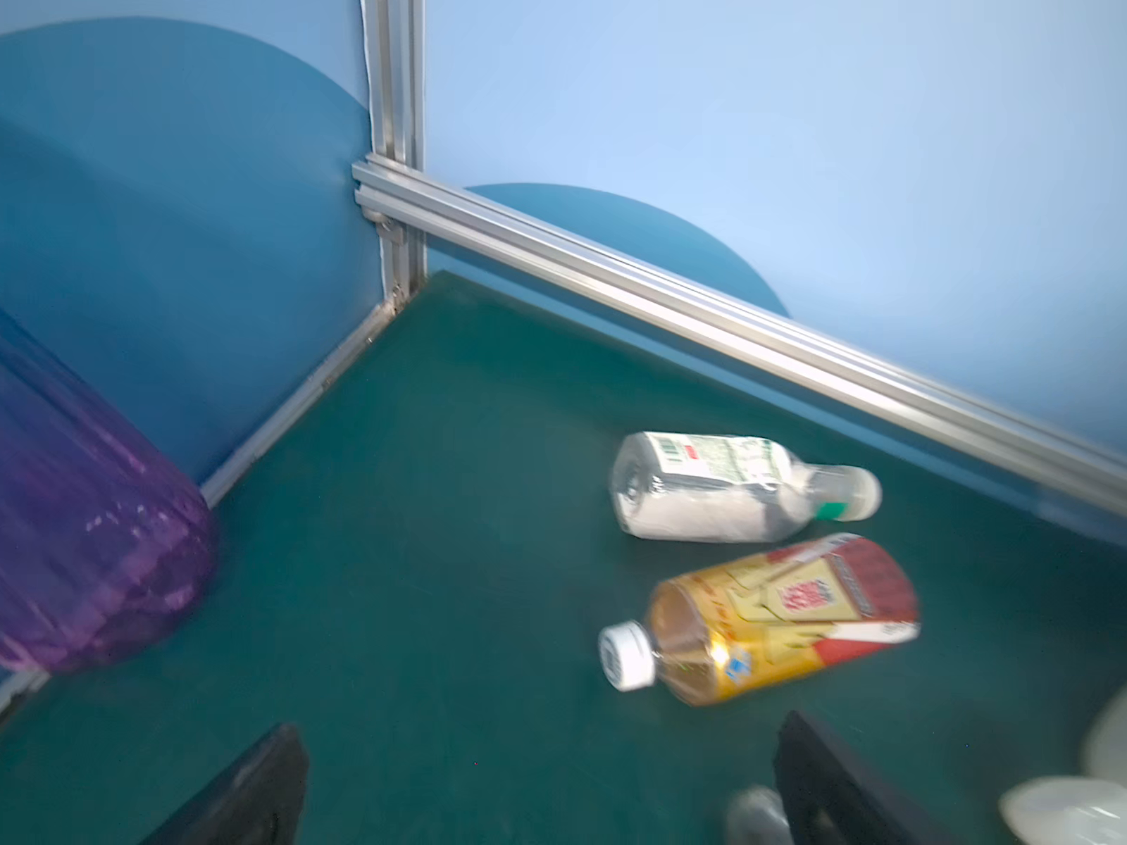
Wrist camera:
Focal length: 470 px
Input: Ignoring horizontal offset, is the yellow-and-red bottle at x=783, y=622 down or up from the white-labelled bottle at x=711, y=486 in the frame?
a. up
b. down
Output: b.
Input: In this wrist photo, which way must the yellow-and-red bottle at x=783, y=622 be shifted sideways to sit at the horizontal centre?
a. right
b. left
Output: b.
